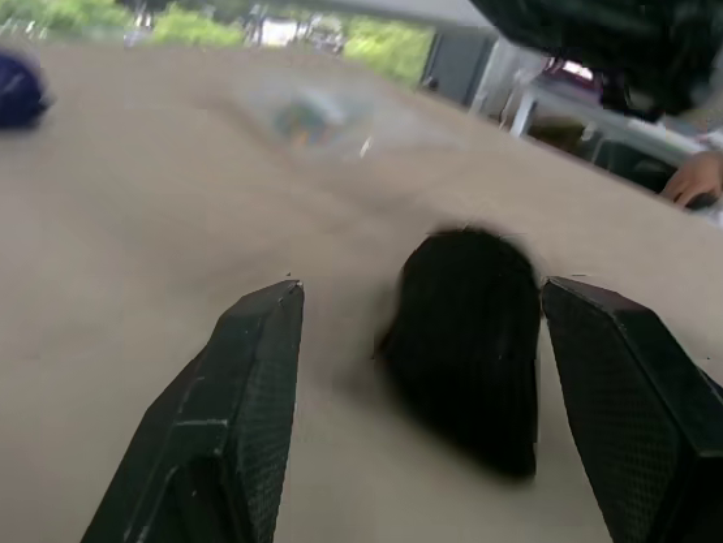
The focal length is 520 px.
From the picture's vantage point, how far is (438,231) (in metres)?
0.355

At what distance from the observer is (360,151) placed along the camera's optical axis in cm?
42.9

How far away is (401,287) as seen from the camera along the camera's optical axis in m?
0.245

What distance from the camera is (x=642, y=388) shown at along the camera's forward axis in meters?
0.065

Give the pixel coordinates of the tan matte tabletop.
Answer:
(125, 228)

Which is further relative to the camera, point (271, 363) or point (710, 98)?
point (710, 98)

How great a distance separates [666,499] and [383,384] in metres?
0.157

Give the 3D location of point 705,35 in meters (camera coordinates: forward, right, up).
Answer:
(0.170, 0.120, 0.082)

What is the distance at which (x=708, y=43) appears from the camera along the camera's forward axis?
171 millimetres

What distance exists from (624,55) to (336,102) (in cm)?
33.7

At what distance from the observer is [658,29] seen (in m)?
0.173

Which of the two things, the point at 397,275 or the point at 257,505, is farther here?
the point at 397,275

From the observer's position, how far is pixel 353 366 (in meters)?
0.218

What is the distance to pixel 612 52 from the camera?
0.591 feet

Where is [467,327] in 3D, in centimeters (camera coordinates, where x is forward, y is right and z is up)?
(21.5, 4.4, -2.4)

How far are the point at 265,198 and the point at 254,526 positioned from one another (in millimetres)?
273

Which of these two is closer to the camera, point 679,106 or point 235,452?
point 235,452

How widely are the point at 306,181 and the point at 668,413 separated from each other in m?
0.319
